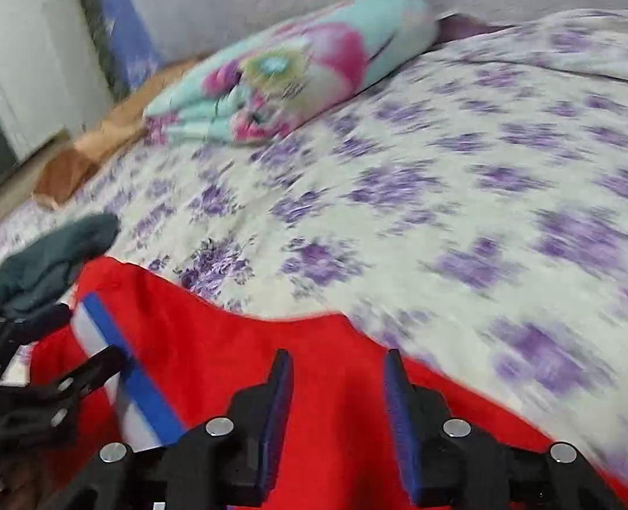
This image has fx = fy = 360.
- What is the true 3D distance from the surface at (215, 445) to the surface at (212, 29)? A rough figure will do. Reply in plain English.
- distance from the surface at (215, 445) to the surface at (212, 29) is roughly 110 cm
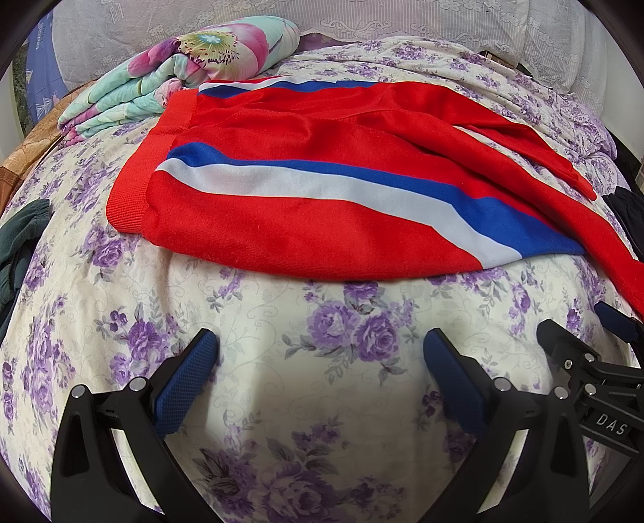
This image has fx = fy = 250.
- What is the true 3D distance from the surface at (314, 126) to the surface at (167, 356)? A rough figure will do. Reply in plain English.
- distance from the surface at (314, 126) to the surface at (167, 356) is roughly 17 cm
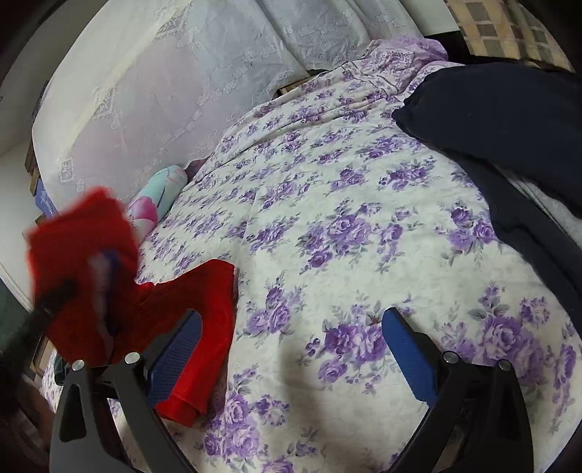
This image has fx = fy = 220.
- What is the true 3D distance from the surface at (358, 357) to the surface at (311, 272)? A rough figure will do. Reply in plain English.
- distance from the surface at (358, 357) to the surface at (311, 272) is roughly 8 cm
